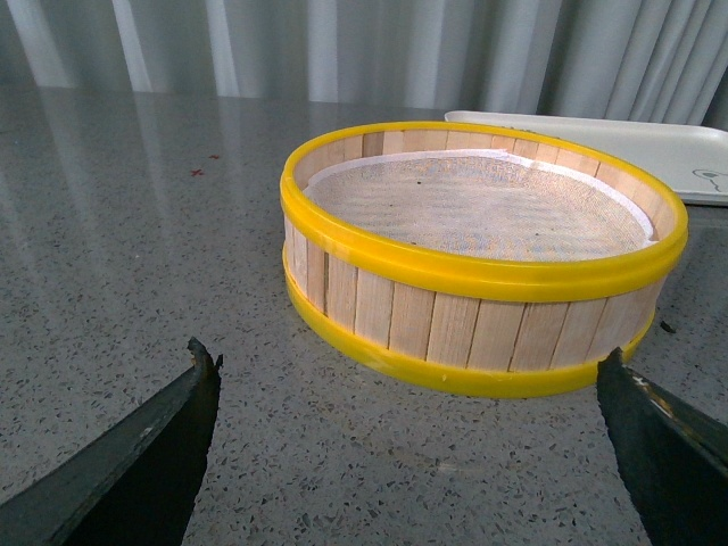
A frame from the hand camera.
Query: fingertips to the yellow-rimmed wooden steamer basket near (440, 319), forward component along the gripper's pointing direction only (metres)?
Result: 0.074
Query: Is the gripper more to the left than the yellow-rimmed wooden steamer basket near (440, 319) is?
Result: yes
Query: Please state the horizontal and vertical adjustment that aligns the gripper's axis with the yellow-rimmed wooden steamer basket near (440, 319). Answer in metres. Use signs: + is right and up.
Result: (0.023, -0.036)
